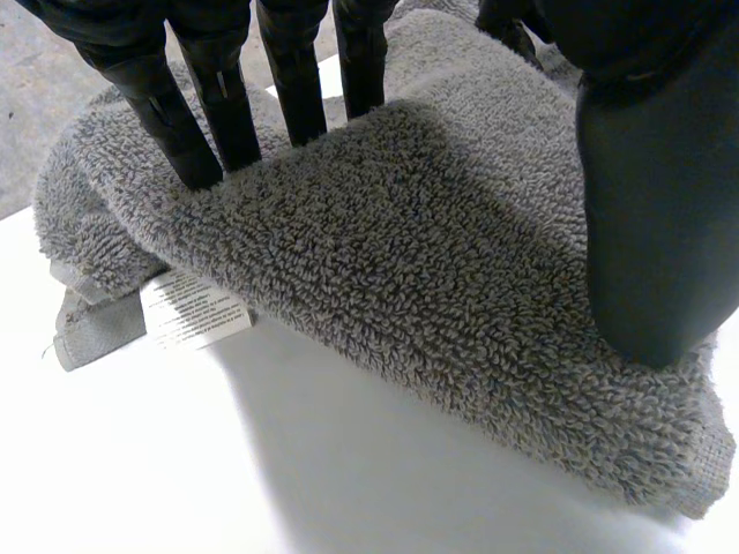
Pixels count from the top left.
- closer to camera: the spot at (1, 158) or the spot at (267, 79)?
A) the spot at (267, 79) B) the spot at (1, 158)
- B
